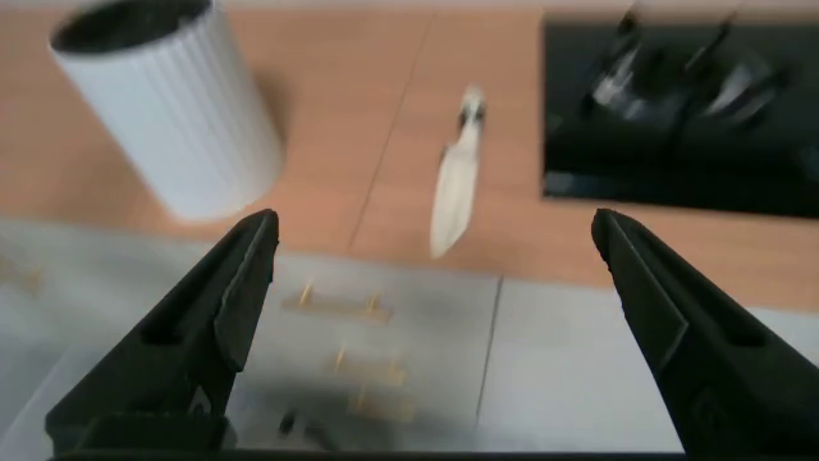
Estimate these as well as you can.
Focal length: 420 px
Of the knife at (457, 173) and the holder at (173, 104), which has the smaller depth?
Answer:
holder
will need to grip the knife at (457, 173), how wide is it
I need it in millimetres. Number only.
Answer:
47
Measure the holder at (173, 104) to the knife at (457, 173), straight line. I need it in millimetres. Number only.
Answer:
304
